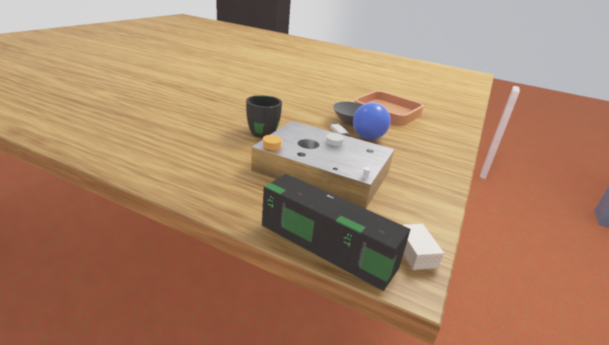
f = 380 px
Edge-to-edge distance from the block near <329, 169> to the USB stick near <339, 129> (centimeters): 6.4
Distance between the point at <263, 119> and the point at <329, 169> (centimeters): 18.3
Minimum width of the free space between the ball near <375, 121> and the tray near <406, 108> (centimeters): 6.8
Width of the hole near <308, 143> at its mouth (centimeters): 3.3
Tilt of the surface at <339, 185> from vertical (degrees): 0
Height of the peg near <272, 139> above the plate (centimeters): 1.0
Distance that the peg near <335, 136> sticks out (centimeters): 0.9
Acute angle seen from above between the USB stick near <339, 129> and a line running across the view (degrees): 68
